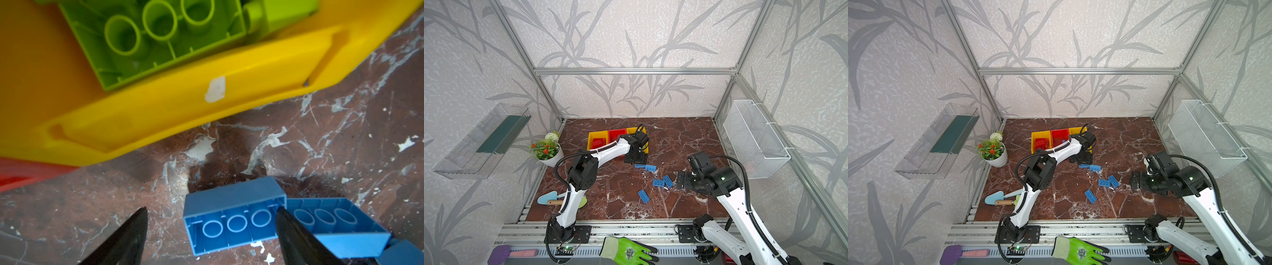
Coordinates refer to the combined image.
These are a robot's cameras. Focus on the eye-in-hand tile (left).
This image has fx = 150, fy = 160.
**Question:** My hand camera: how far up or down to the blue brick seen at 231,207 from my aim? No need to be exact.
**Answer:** up by 1 cm

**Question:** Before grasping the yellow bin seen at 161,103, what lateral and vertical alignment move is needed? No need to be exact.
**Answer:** left by 2 cm; up by 7 cm

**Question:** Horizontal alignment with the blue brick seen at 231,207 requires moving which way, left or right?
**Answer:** right

